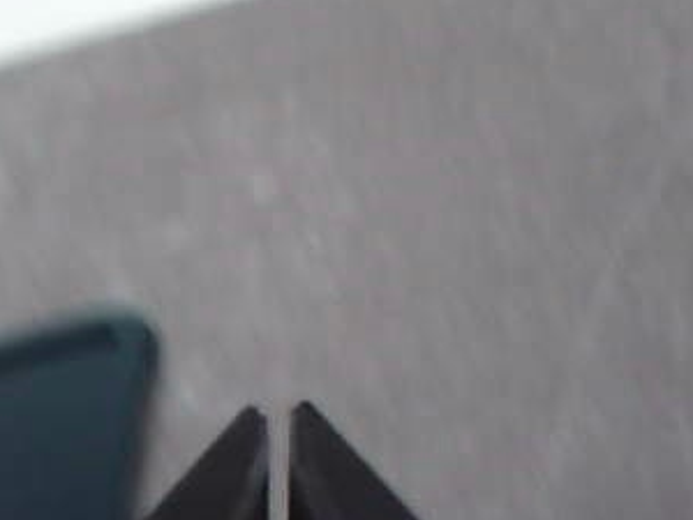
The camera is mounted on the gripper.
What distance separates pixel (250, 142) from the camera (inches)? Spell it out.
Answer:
twenty-one inches
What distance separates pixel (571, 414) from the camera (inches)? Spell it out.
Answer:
thirteen inches
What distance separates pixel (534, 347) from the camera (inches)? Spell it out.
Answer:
fourteen inches
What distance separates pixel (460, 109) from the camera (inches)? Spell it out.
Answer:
nineteen inches
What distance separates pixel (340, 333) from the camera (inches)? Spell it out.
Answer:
fifteen inches
